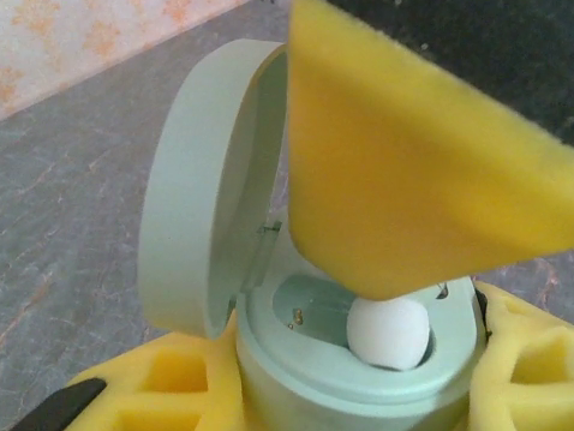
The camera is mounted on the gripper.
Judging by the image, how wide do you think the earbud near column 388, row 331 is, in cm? 1.1 cm
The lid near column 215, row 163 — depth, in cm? 5.0 cm
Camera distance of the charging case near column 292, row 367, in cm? 5.9 cm
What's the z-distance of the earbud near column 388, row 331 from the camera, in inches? 2.4 in
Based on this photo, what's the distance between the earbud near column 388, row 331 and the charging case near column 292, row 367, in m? 0.013 m
